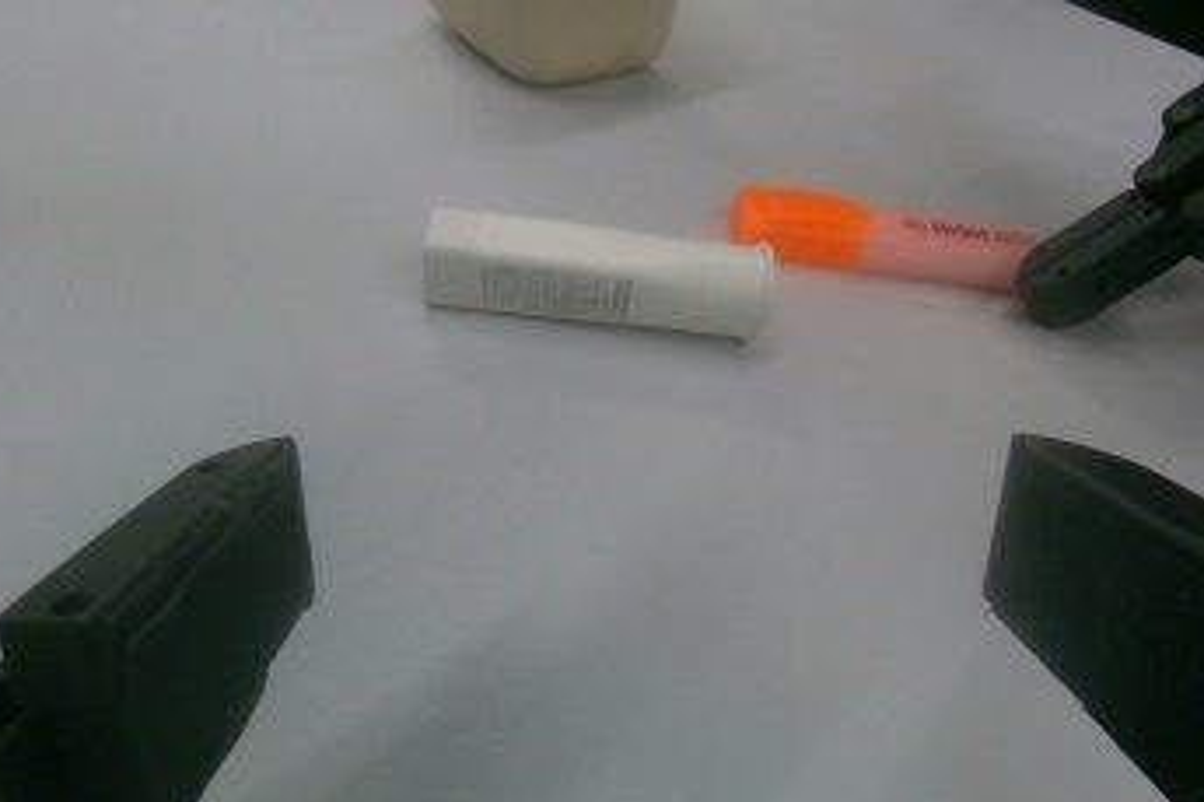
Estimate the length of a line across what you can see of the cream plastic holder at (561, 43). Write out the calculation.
Physical size ~ 7.7 cm
Opposite edges: (470, 42), (663, 42)
Apparent size = 663 - 470 = 193 px
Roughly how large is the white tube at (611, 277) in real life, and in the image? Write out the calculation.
Physical size ~ 8.8 cm
Opposite edges: (425, 255), (769, 296)
Apparent size = sqrt((769 - 425)**2 + (296 - 255)**2) = 346 px
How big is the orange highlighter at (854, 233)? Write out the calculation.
Physical size ~ 9.5 cm
Opposite edges: (731, 216), (1022, 258)
Apparent size = sqrt((1022 - 731)**2 + (258 - 216)**2) = 294 px
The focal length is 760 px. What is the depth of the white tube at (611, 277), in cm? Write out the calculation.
Depth = focal length * physical size / apparent size = 760 * 8.8 / 346 = 19.3 cm
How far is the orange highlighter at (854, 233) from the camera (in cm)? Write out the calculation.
Depth = focal length * physical size / apparent size = 760 * 9.5 / 294 = 24.6 cm
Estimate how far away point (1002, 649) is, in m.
0.16
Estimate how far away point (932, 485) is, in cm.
18.7
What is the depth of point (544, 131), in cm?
27.0
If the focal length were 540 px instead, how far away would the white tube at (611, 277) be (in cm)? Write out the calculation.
Depth = focal length * physical size / apparent size = 540 * 8.8 / 346 = 13.7 cm
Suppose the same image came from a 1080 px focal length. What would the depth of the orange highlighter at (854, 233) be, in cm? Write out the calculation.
Depth = focal length * physical size / apparent size = 1080 * 9.5 / 294 = 34.9 cm
